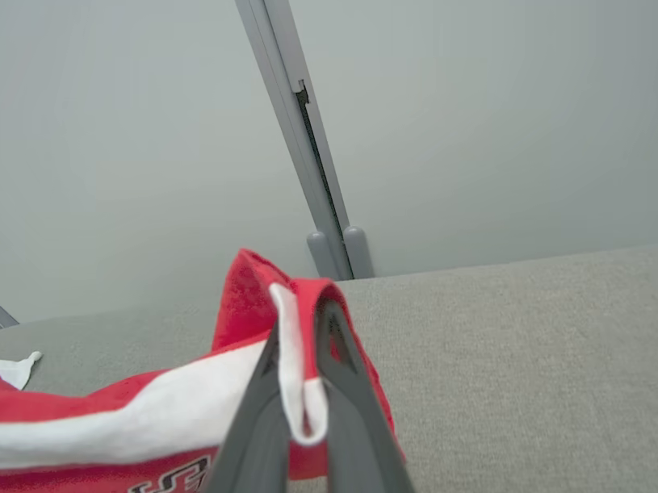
The distance between the camera and pixel (51,251) comes out to 88.0 centimetres.
The estimated depth of pixel (580,21) from the camera is 51.0 centimetres.
From pixel (580,21) to pixel (51,251) it is 106.8 centimetres.
The depth of pixel (588,464) is 24.0 centimetres.
Along the optical axis, pixel (480,22) is offset behind pixel (588,262) by 13.5 centimetres.
The distance between the lens and pixel (491,148) is 62.7 centimetres.
